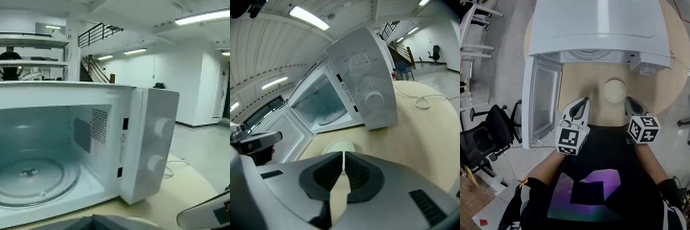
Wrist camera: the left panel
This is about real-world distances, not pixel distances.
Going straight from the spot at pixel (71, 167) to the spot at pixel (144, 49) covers 619cm.
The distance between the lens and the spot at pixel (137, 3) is 323cm.
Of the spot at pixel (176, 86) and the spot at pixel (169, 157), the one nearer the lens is the spot at pixel (169, 157).
